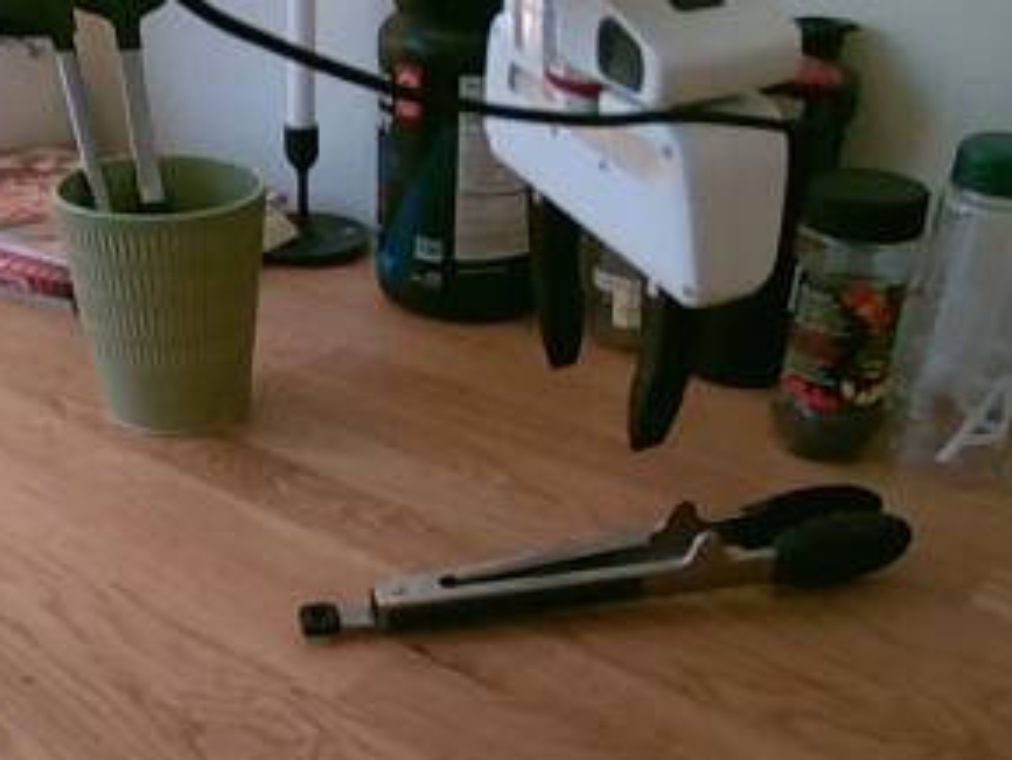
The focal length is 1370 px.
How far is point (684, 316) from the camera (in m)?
0.59
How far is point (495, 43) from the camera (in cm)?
64.4
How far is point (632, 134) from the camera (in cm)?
55.2
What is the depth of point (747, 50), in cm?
50.0
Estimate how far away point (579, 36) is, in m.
0.53
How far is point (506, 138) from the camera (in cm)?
65.9
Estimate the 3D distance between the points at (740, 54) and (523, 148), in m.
0.16
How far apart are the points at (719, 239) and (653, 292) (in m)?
0.06
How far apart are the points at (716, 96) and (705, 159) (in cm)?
2.6
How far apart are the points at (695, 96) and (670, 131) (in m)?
0.01
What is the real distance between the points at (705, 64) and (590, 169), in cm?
9.6
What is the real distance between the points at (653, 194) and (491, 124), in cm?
15.3
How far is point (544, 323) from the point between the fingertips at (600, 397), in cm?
4.9
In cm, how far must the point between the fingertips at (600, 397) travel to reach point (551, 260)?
7.1
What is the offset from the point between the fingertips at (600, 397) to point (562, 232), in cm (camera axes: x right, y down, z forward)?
-2.0, -7.8, -1.1
